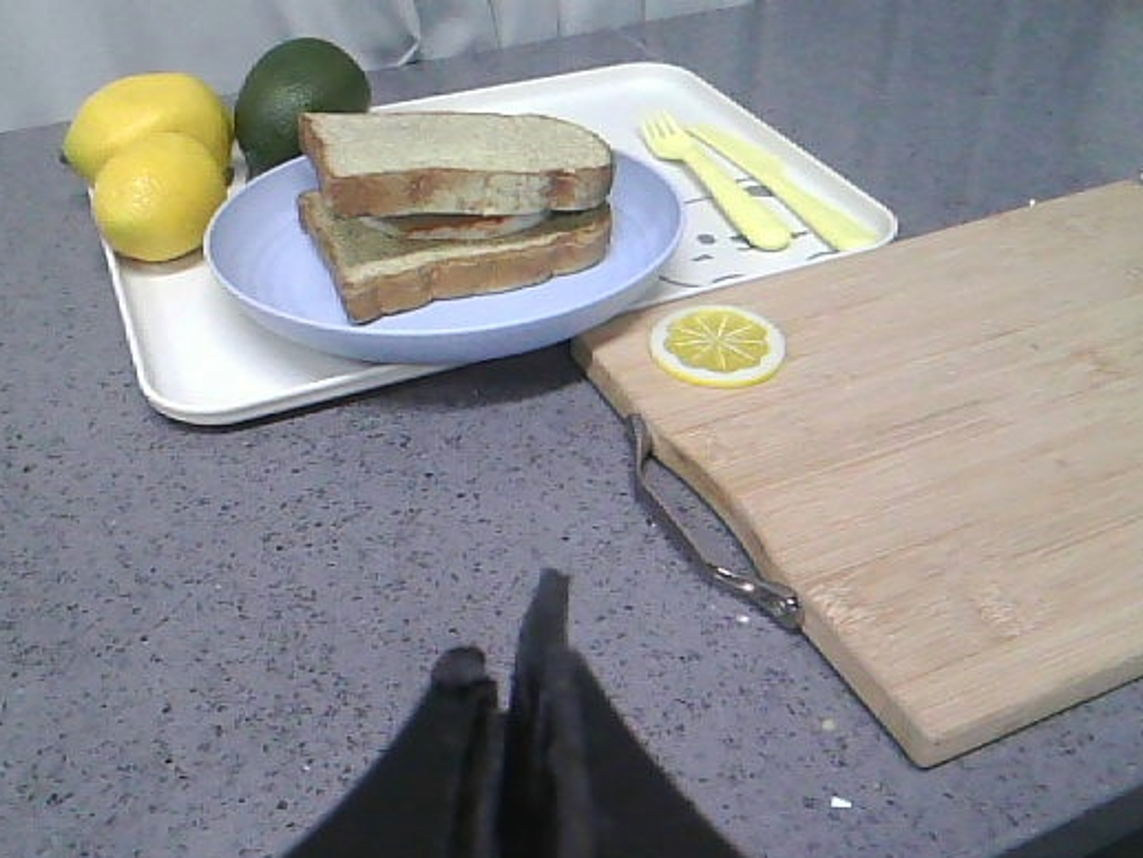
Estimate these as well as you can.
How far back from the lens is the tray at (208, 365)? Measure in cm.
Roughly 48.3cm.
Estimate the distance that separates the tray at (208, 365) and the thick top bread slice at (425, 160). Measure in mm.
approx 132mm
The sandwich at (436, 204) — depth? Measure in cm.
Roughly 47.1cm from the viewpoint.
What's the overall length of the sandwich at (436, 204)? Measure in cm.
Probably 15.1cm.
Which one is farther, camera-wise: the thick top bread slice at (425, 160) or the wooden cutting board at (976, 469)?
It would be the thick top bread slice.
